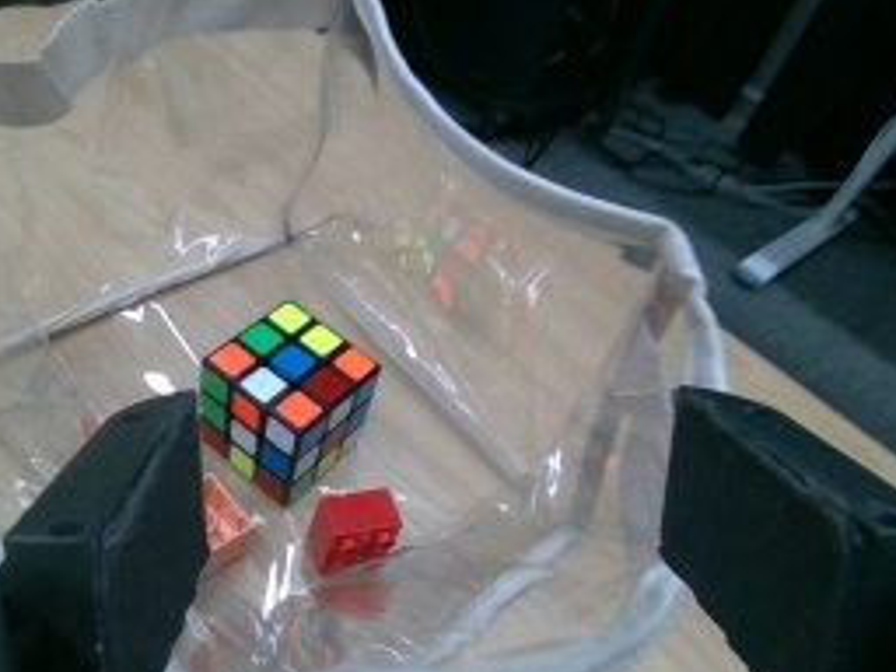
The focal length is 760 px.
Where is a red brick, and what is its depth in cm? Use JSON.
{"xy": [358, 530], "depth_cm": 30.8}
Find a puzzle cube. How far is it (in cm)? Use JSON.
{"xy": [288, 397], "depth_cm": 31.3}
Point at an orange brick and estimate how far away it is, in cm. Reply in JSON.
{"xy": [229, 519], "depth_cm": 31.7}
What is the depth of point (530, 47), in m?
1.612
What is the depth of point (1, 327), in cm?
37.2
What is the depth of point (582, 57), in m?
1.812
